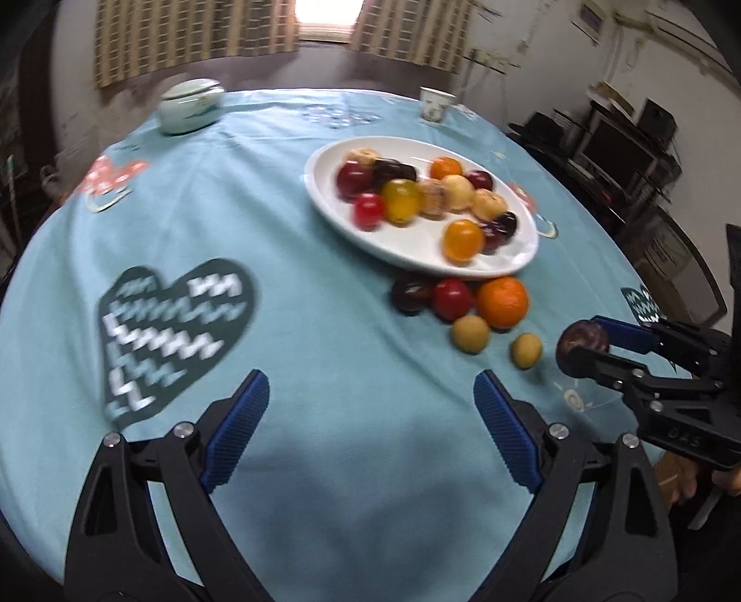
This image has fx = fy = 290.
the red tomato seen at 369,205 grasp width	2.9 centimeters
closer: the white plate or the paper cup	the white plate
the dark fruit seen at 353,176 ↔ the white plate seen at 420,243 distance	9.1 centimeters
